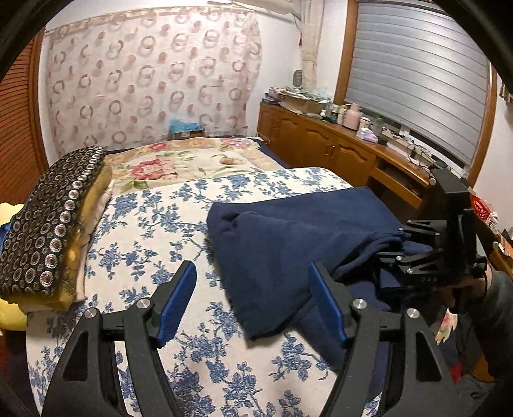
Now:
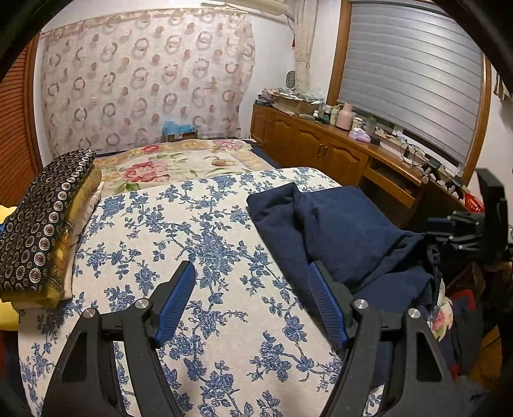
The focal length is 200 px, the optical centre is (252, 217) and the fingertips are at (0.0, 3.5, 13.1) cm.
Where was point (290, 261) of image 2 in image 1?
[302, 262]
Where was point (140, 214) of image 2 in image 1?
[154, 213]
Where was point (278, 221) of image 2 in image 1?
[294, 222]
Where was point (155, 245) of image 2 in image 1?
[172, 245]
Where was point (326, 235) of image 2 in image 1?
[339, 236]
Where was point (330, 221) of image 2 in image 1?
[342, 221]
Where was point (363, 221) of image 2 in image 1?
[373, 222]
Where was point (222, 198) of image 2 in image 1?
[237, 197]
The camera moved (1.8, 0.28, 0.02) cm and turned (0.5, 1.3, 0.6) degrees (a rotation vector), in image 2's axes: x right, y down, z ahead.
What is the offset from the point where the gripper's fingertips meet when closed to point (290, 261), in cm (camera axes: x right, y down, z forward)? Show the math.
Match in image 1: (302, 262)
Lens distortion: small
With the camera's turn undone = (302, 262) rotated by (-0.5, -1.3, -0.6) degrees = (298, 263)
Shift in x = 298 - 290 = 8 px, too small to triangulate
Estimated depth ≈ 24.1 cm
Right of the camera ≈ 4.8 cm
Down from the camera ≈ 5.6 cm
Offset = (right, down, depth) - fingertips = (4.8, 5.6, 24.1) - (0.0, 3.5, 13.1) = (4.8, 2.1, 11.0) cm
Between the fingers? no
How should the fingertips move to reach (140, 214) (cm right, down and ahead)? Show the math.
Match in image 1: (154, 213)
Lens distortion: too large to triangulate
Estimated depth ≈ 28.1 cm
Right of the camera ≈ -17.7 cm
Down from the camera ≈ -0.4 cm
Offset = (right, down, depth) - fingertips = (-17.7, -0.4, 28.1) - (0.0, 3.5, 13.1) = (-17.7, -3.9, 15.0) cm
Between the fingers? no
